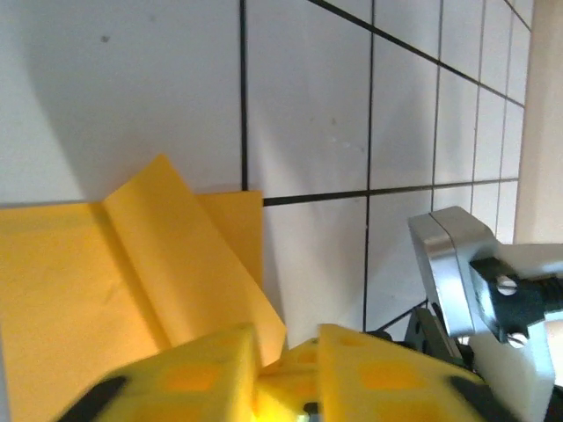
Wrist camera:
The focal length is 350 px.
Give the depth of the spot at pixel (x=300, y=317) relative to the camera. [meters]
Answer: 0.188 meters
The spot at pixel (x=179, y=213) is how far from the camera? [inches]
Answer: 5.1 inches
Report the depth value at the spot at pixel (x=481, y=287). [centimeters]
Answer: 11.8 centimeters
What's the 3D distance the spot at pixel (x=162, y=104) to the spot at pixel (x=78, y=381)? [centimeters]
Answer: 9.8 centimeters
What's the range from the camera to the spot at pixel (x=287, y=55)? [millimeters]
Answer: 164 millimeters
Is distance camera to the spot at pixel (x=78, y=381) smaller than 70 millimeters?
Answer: no
